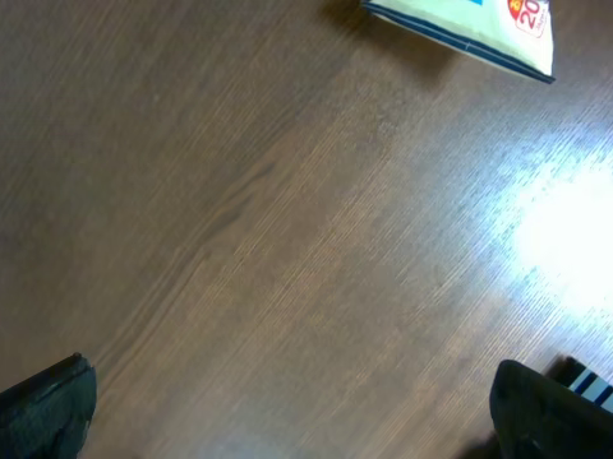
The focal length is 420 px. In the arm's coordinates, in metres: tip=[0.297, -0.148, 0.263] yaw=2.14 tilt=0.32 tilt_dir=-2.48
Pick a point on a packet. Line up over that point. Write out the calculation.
Packet: at (494, 29)
Where the gripper would land: (302, 235)
Error right in the image: about 0.128 m
Error up in the image: about 0.148 m
Image right, in the arm's axes = (cos(yaw), sin(yaw)) = (cos(2.14), sin(2.14)) = (-0.539, 0.842)
Image up, in the arm's axes = (-sin(yaw), cos(yaw)) = (-0.842, -0.539)
Move = error right * image right + error up * image up = 0.128 * (-0.539, 0.842) + 0.148 * (-0.842, -0.539) = (-0.194, 0.028) m
New position = tip + move = (0.297, -0.148) + (-0.194, 0.028) = (0.103, -0.120) m
Length of the move = sqrt((-0.194)^2 + 0.028^2) = 0.196 m
Lined up already (within 0.02 m)? 0.196 >= 0.02, so no
